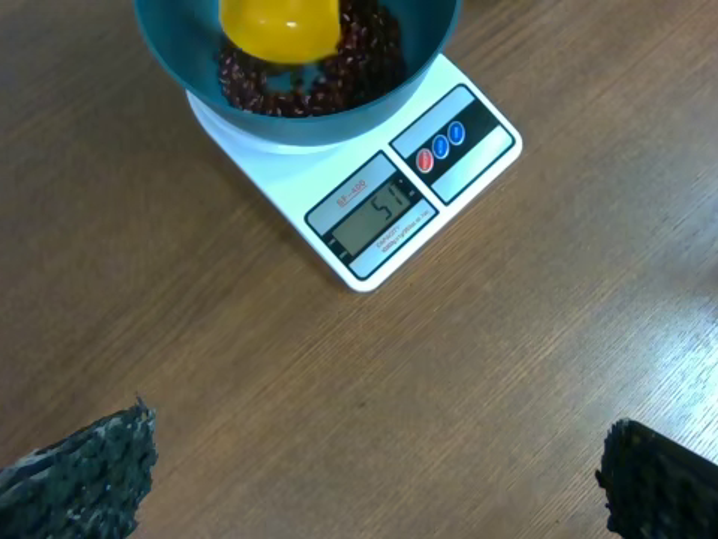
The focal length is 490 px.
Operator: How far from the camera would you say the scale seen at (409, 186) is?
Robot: 0.314 metres
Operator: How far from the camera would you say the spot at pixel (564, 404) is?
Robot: 0.298 metres
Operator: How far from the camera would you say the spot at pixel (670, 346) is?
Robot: 0.303 metres
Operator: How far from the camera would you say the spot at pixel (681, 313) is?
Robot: 0.307 metres
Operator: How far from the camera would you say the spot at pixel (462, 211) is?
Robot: 0.327 metres
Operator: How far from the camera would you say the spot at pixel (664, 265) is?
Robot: 0.314 metres
